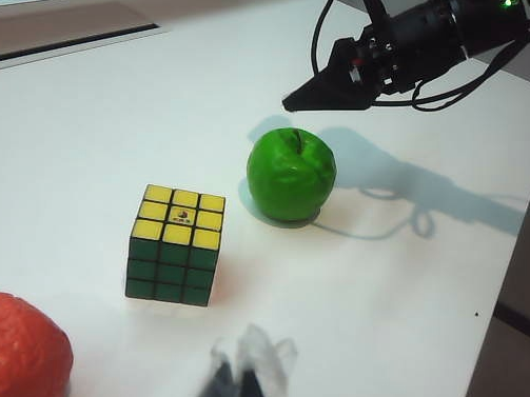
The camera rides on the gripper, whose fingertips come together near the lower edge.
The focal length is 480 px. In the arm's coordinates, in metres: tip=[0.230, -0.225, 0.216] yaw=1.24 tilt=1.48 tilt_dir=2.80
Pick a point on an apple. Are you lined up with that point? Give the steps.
Apple: at (291, 170)
Going straight down, the gripper lands: below the image
Error right in the image ≈ 0.034 m
Error up in the image ≈ 0.278 m
Image right, in the arm's axes = (cos(yaw), sin(yaw)) = (cos(1.24), sin(1.24)) = (0.325, 0.946)
Image up, in the arm's axes = (-sin(yaw), cos(yaw)) = (-0.946, 0.325)
Move = error right × image right + error up × image up = 0.034 × (0.325, 0.946) + 0.278 × (-0.946, 0.325) = (-0.252, 0.123) m
Goal = tip + move = (0.230, -0.225) + (-0.252, 0.123) = (-0.022, -0.102) m
Distance to move = √((-0.252)² + 0.123²) = 0.280 m
Lined up (within 0.02 m)? 0.280 ≥ 0.02, so no
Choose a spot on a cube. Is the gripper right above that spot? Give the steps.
Cube: at (174, 241)
Going straight down, the gripper lands: below the image
Error right in the image ≈ -0.041 m
Error up in the image ≈ 0.177 m
Image right, in the arm's axes = (cos(yaw), sin(yaw)) = (cos(1.24), sin(1.24)) = (0.325, 0.946)
Image up, in the arm's axes = (-sin(yaw), cos(yaw)) = (-0.946, 0.325)
Move = error right × image right + error up × image up = -0.041 × (0.325, 0.946) + 0.177 × (-0.946, 0.325) = (-0.181, 0.019) m
Goal = tip + move = (0.230, -0.225) + (-0.181, 0.019) = (0.049, -0.206) m
Distance to move = √((-0.181)² + 0.019²) = 0.182 m
Lined up (within 0.02 m)? 0.182 ≥ 0.02, so no
